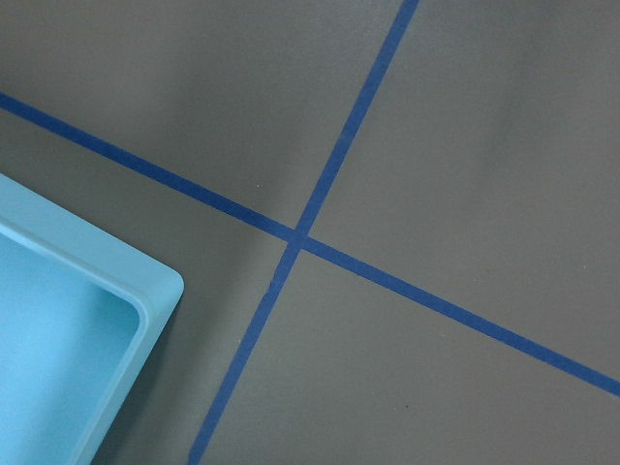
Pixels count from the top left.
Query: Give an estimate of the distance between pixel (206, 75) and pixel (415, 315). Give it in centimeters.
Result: 23
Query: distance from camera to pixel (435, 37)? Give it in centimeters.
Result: 32
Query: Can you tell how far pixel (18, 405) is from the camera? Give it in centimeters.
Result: 33
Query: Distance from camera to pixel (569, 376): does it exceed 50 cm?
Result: no
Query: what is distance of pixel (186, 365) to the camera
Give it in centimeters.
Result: 33
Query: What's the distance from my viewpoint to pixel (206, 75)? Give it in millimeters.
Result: 320
